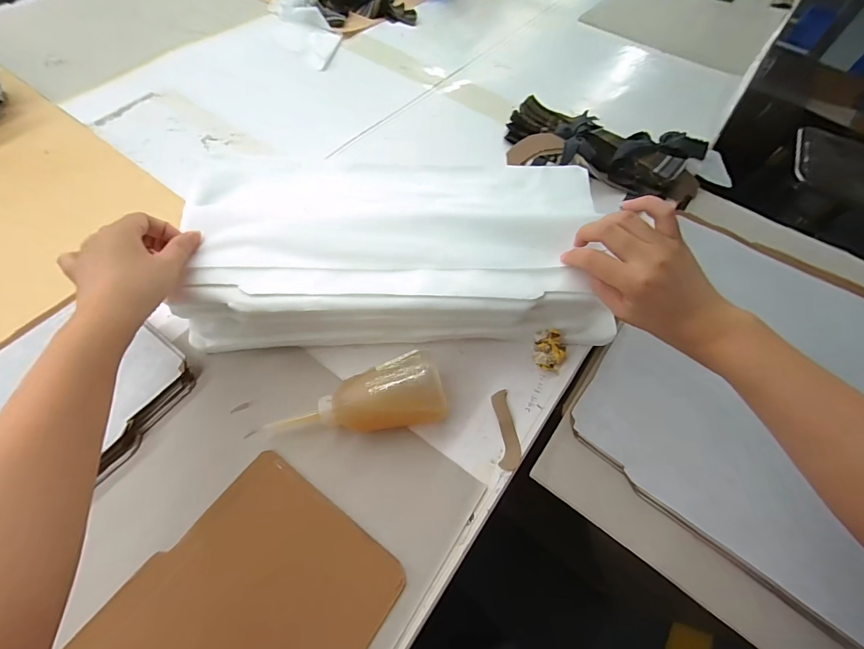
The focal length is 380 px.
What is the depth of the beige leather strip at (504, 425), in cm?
38.4
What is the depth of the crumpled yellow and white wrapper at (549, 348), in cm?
41.1
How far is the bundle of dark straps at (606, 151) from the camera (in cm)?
56.3
